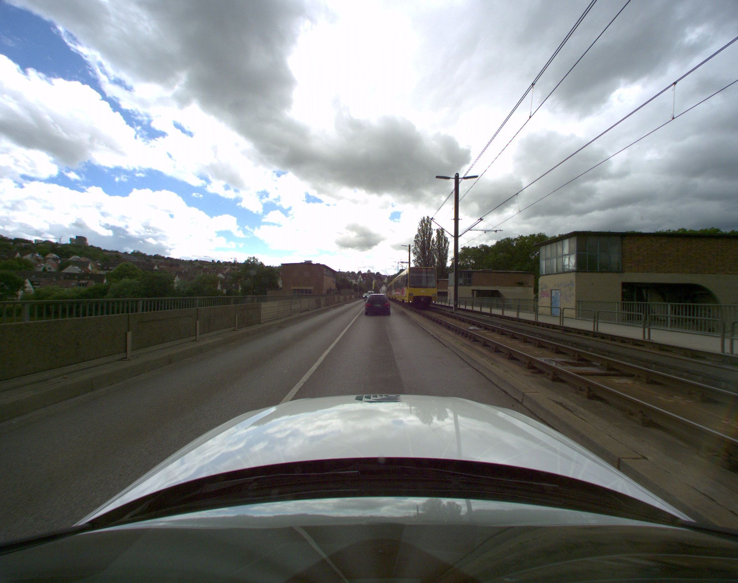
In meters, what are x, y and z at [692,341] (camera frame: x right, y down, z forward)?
(10.47, 1.68, 9.07)

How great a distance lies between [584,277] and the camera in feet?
56.4

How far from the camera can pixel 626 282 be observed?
18.4 m

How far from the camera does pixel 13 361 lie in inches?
150

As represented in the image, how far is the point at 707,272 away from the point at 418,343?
21356mm

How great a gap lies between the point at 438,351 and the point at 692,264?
20.9m

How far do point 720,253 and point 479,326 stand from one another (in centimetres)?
1805

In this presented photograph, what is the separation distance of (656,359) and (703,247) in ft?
65.0

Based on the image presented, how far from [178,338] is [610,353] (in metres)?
10.2

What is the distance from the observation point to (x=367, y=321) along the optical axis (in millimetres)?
15166

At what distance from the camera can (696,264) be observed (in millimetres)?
17122

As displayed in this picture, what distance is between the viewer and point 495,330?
1041 cm

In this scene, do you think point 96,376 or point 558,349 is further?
point 558,349

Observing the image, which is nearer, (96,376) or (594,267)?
(96,376)

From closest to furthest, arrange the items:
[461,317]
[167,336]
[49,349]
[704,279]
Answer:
[49,349] → [167,336] → [461,317] → [704,279]

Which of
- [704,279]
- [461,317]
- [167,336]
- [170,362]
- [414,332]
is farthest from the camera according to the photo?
[704,279]

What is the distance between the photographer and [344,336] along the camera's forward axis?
9792mm

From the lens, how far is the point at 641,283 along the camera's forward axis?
18415mm

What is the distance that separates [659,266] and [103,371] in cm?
2576

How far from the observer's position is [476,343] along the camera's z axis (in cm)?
799

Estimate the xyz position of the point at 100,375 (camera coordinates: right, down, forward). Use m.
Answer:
(-4.57, 1.41, 4.61)

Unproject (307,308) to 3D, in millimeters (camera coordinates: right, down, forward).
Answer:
(-4782, 1334, 19815)

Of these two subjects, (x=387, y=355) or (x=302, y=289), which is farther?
(x=302, y=289)
